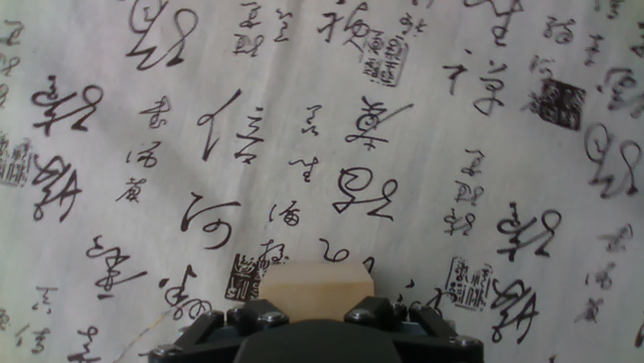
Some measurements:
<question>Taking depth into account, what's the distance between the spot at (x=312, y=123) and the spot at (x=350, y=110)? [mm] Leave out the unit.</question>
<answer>26</answer>
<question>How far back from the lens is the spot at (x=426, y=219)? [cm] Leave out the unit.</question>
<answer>29.7</answer>
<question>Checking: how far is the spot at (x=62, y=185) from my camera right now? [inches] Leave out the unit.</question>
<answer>11.4</answer>
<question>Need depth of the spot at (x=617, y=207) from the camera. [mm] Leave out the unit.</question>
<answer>297</answer>
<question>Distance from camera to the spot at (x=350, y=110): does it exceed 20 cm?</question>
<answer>yes</answer>
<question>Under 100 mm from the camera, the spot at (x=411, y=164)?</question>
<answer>no</answer>
